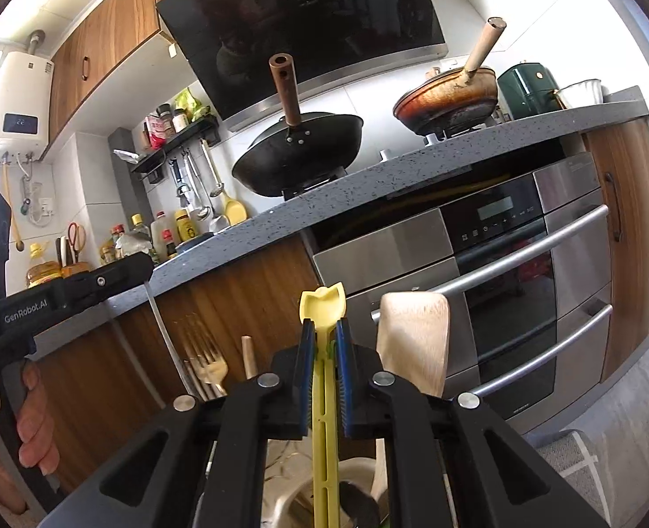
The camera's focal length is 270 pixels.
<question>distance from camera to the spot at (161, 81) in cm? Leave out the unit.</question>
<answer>73.6</answer>
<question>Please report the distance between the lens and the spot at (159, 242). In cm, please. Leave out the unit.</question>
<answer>83.7</answer>
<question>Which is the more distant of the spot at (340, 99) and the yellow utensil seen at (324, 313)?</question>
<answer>spot at (340, 99)</answer>
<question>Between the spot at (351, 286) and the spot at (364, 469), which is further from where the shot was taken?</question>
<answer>spot at (351, 286)</answer>
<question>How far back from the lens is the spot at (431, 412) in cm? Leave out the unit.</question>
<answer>6.5</answer>
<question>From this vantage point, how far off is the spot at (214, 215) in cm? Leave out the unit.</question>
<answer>95.3</answer>
